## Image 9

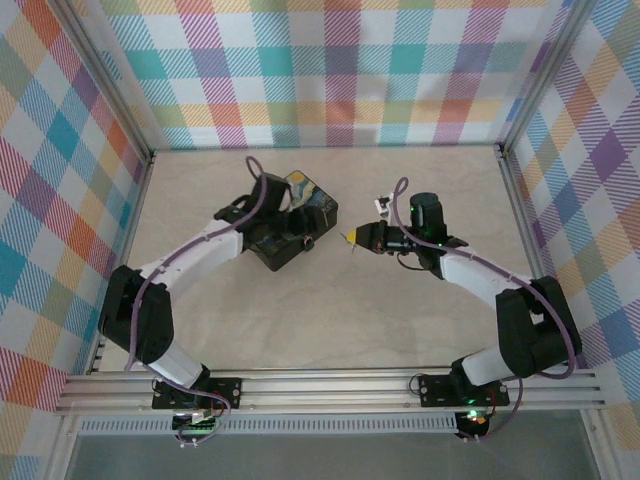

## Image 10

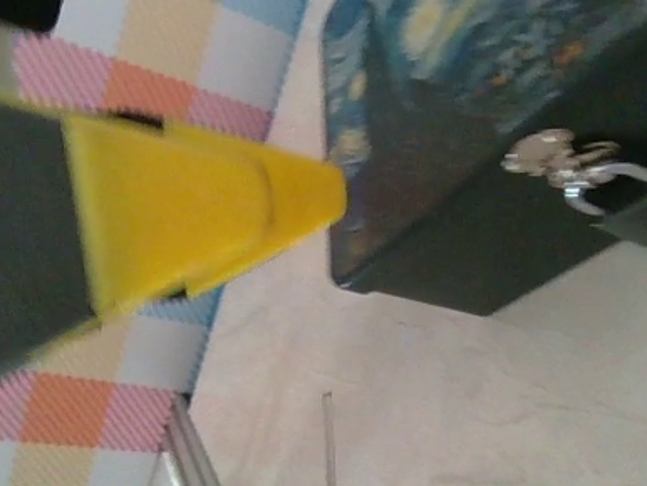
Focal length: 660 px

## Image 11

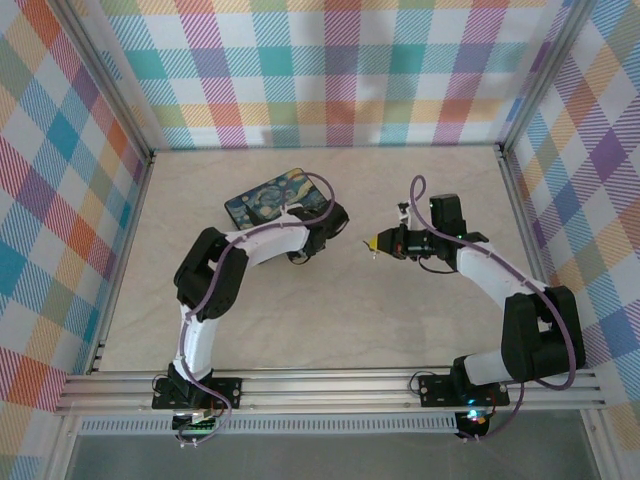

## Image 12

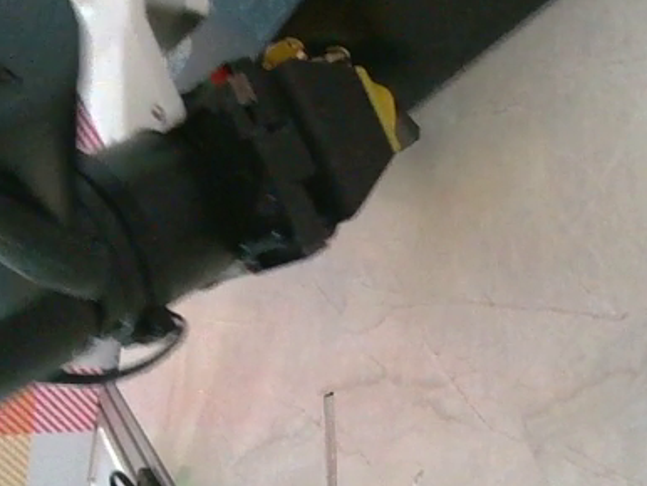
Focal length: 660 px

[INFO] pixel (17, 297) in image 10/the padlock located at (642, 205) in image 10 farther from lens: padlock located at (642, 205) in image 10
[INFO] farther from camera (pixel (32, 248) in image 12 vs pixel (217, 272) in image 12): pixel (217, 272) in image 12
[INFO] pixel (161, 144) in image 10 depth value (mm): 122
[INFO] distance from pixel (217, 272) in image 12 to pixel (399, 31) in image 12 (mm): 123
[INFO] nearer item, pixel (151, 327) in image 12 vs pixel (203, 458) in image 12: pixel (151, 327) in image 12
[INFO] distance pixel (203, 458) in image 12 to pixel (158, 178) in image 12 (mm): 366
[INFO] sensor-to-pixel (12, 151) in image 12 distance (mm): 114
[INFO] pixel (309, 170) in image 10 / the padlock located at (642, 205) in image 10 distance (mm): 117
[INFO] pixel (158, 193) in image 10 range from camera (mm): 122
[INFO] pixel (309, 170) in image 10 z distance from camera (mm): 199
